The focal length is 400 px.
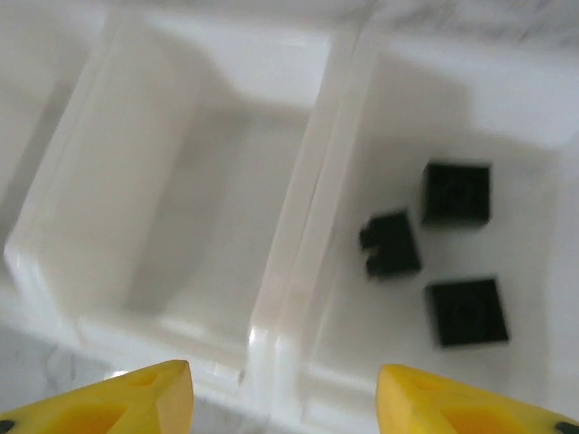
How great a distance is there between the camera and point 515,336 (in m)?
0.204

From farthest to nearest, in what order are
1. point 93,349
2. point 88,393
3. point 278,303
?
1. point 93,349
2. point 278,303
3. point 88,393

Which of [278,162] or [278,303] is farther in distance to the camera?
[278,162]

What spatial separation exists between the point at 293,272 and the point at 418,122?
0.124 m

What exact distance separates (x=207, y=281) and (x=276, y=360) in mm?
95

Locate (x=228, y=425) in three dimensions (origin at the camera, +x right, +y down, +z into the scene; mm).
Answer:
(-34, 115, 215)

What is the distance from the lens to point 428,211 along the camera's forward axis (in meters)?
0.207

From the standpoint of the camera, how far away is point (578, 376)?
0.145m

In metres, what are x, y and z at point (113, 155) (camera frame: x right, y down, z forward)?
(-0.095, -0.033, 0.214)

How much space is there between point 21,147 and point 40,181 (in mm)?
134

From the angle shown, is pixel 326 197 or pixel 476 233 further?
pixel 476 233

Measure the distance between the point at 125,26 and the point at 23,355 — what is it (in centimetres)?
20.8

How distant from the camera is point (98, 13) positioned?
215mm

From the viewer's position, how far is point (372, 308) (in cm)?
21.9

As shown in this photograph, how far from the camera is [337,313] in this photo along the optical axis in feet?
0.725

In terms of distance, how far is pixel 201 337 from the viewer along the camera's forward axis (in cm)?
23.0

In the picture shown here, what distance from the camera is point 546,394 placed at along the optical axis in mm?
162

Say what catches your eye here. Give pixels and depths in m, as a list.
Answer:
- white three-bin tray (285, 276): 0.154 m
